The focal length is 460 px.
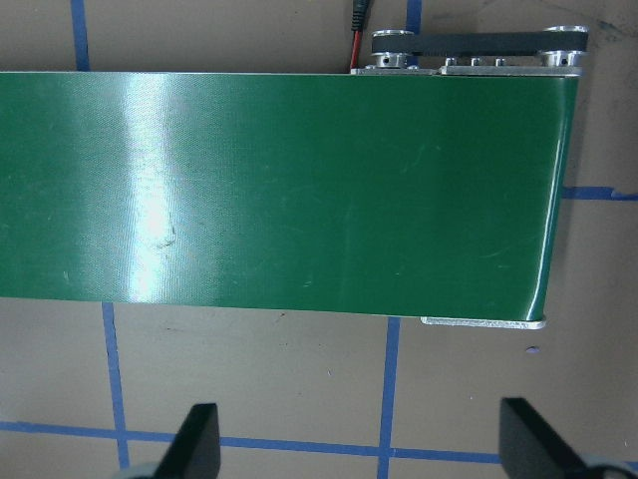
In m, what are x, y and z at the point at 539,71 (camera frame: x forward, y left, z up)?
(0.262, -0.123, 0.094)

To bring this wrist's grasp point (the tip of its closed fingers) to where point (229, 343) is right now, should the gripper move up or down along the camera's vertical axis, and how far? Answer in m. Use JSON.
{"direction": "down", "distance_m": 0.032}

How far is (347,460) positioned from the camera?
0.42m

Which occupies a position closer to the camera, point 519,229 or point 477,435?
point 519,229

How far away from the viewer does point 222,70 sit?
1.110 ft

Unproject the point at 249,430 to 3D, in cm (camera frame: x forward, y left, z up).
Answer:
(41.9, 6.8, -17.6)

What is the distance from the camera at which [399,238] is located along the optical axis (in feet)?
0.96

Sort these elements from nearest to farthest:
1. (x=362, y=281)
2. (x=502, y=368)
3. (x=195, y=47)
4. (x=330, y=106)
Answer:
(x=330, y=106) < (x=362, y=281) < (x=195, y=47) < (x=502, y=368)

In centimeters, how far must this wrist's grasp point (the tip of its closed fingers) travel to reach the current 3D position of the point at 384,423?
27.2

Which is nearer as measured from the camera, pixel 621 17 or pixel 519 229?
pixel 519 229

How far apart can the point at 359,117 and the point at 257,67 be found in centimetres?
10.5

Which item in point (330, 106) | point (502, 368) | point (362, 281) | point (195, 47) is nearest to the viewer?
point (330, 106)

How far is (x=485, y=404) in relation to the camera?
39.6 centimetres

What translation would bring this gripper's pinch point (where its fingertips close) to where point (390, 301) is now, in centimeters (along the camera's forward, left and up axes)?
(14.1, -3.2, 1.8)

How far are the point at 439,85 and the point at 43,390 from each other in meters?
0.43

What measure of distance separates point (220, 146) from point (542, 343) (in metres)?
0.30

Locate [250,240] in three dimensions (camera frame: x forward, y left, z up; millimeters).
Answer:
(300, 48, -3)

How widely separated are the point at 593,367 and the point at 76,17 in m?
0.49

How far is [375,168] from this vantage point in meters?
0.28

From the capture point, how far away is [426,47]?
27.9 centimetres

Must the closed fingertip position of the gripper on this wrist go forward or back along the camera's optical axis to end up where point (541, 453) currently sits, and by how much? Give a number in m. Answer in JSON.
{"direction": "back", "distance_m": 0.043}

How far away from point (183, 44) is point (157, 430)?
33.6 centimetres

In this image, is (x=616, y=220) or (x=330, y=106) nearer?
(x=330, y=106)

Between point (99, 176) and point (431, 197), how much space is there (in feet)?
0.70

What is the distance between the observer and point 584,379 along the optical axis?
0.38 metres

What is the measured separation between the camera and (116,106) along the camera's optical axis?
286 millimetres

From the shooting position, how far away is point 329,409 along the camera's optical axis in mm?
408
